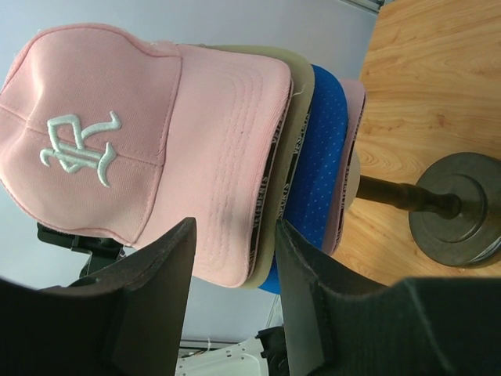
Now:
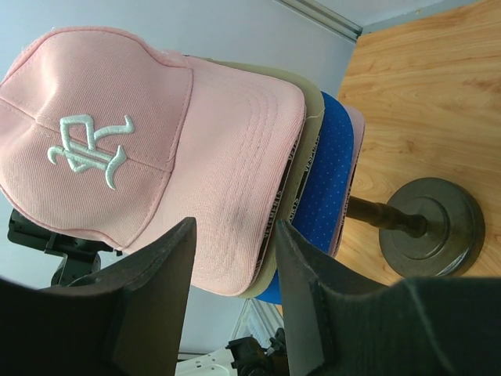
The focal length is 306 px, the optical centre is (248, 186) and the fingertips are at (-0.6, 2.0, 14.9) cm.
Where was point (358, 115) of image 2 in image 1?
[359, 87]
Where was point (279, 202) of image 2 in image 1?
[266, 189]
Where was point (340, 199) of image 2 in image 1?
[332, 180]
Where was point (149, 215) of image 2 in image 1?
[148, 210]
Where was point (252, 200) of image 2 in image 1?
[239, 188]
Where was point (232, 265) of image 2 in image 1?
[228, 257]
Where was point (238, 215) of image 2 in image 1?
[227, 205]
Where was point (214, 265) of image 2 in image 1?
[213, 257]
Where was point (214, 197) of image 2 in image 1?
[204, 187]
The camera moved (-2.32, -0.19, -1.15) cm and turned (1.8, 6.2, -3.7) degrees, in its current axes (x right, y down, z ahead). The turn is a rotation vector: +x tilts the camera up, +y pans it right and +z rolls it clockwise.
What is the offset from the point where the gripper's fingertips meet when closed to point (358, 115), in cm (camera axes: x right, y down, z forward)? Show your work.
In image 1: (359, 87)
Lens distortion: small
With the camera's turn undone = (359, 87) rotated by (-1.8, -6.2, 3.7) degrees = (328, 107)
Disparity in x = 328 - 358 = -30 px
Pixels from centre = 328 - 248 = 80 px
Depth = (focal length × move right - pixels from centre × move ahead) / disparity = (306 × (-2.32) - 80 × (-1.15)) / (-30) = (-709.92 - (-92)) / (-30) = -617.92 / (-30) = 20.6 cm
Right of the camera = (x - centre x) × depth / focal length = (358 - 248) × 20.6 / 306 = 7.4 cm
Down from the camera = (y - centre y) × depth / focal length = (115 - 186) × 20.6 / 306 = -4.8 cm
Offset = (right, down, depth) - fingertips = (7.4, -4.8, 20.6) - (-0.6, 2.0, 14.9) = (8.0, -6.8, 5.7) cm
Between the fingers? no
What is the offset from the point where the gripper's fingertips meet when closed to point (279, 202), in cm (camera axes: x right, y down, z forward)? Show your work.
In image 1: (266, 189)
Lens distortion: small
With the camera's turn undone = (266, 189) rotated by (-1.8, -6.2, 3.7) degrees = (232, 199)
Disparity in x = 232 - 279 = -47 px
Pixels from centre = 232 - 248 = -16 px
Depth = (focal length × move right - pixels from centre × move ahead) / disparity = (306 × (-2.32) - (-16) × (-1.15)) / (-47) = (-709.92 - 18.4) / (-47) = -728.32 / (-47) = 15.5 cm
Right of the camera = (x - centre x) × depth / focal length = (279 - 248) × 15.5 / 306 = 1.6 cm
Down from the camera = (y - centre y) × depth / focal length = (202 - 186) × 15.5 / 306 = 0.8 cm
Offset = (right, down, depth) - fingertips = (1.6, 0.8, 15.5) - (-0.6, 2.0, 14.9) = (2.2, -1.2, 0.6) cm
Between the fingers? maybe
